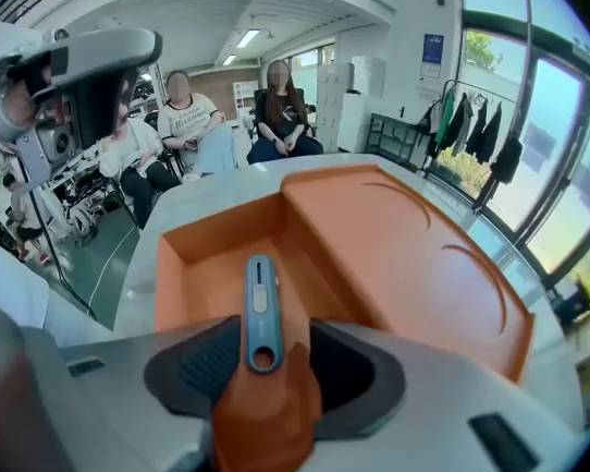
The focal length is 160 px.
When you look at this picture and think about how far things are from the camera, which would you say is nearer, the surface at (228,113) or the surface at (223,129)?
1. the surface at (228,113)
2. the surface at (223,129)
2

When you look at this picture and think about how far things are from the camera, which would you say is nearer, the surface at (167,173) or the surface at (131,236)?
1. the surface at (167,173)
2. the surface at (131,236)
1

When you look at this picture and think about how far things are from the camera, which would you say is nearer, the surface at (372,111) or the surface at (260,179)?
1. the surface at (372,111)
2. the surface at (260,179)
2

